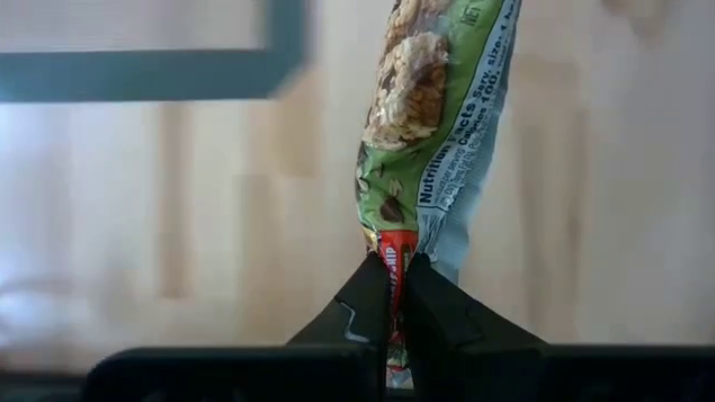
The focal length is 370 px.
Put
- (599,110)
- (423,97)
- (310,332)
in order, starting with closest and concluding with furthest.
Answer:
(310,332) < (423,97) < (599,110)

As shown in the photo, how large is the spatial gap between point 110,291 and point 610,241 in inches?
10.41

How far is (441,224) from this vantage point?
0.101 meters

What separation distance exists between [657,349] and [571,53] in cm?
18.2

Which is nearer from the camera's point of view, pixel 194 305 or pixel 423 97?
pixel 423 97

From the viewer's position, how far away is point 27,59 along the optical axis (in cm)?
18.6

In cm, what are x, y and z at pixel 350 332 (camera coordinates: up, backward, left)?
(-2.2, -6.1, 0.1)

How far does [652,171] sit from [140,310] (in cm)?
27.6

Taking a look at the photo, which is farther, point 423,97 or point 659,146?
point 659,146

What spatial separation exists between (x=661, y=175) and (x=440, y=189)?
0.155m

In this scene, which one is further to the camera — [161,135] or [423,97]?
[161,135]

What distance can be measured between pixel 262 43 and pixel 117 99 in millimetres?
80

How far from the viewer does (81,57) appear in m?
0.185

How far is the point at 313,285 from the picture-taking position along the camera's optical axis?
191 mm

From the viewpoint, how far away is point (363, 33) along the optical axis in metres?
0.180

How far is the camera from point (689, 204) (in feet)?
0.592

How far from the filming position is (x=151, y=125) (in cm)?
18.7

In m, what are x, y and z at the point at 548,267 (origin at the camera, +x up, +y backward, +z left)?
(-0.034, -0.186, -0.099)

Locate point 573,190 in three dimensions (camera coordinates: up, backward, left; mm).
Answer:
(5, -182, -109)

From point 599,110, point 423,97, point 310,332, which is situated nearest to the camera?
point 310,332

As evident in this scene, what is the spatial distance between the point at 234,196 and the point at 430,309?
0.143m

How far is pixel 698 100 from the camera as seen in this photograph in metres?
0.176

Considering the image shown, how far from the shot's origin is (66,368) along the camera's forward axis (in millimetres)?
200
